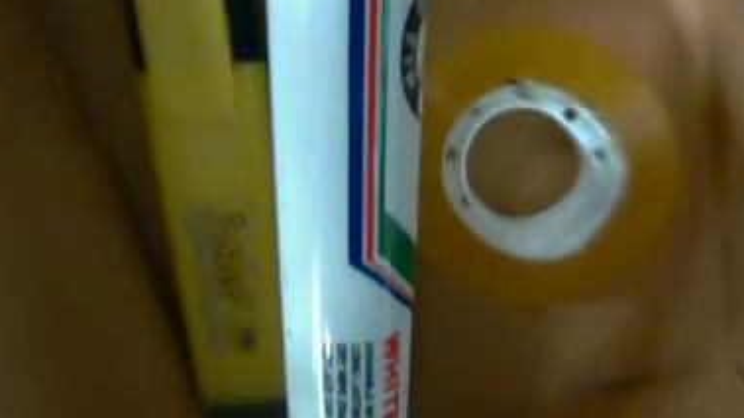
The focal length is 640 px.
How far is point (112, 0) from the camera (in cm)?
12.9
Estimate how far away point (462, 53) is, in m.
0.13
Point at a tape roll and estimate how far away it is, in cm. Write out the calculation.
Position in the image: (529, 167)
Opposite edges: (551, 30), (551, 303)
Apparent size = 303 - 30 = 273 px
True size: about 6.2 cm
Distance = focal length * true size / apparent size = 640 * 6.2 / 273 = 14.5 cm
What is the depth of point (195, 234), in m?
0.14
